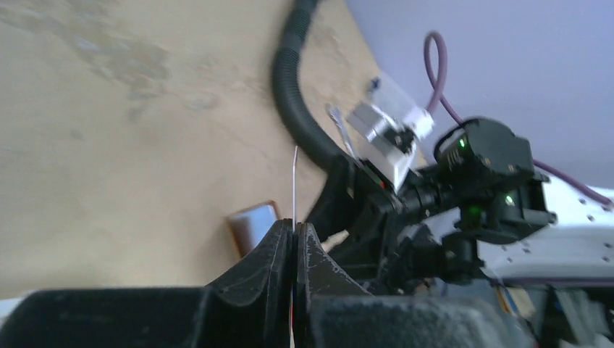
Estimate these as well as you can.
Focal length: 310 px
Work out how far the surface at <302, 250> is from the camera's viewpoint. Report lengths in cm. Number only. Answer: 10.3
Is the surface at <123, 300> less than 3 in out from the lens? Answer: Yes
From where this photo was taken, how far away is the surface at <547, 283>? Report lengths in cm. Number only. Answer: 44.7
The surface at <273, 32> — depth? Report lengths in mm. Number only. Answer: 545
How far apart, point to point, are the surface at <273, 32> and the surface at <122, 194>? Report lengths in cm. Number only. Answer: 37.2
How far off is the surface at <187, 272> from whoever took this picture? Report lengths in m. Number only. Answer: 0.356
